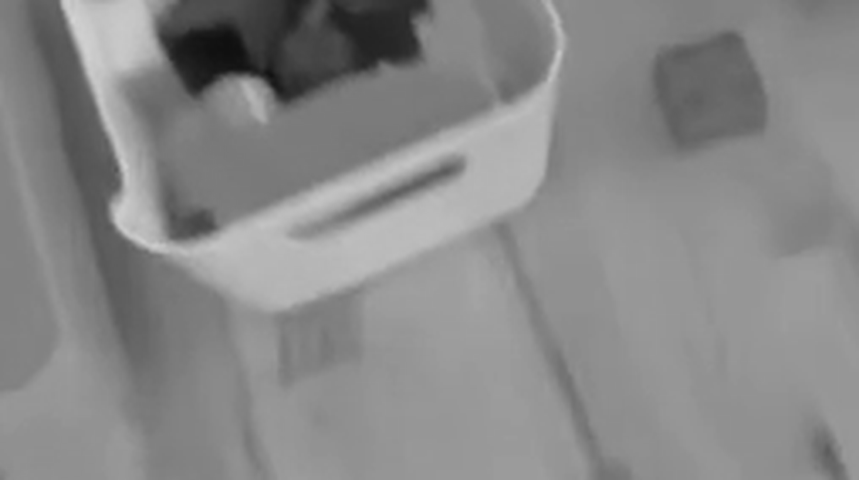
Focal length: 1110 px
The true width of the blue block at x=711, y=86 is 39 mm.
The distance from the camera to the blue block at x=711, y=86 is 373 mm.
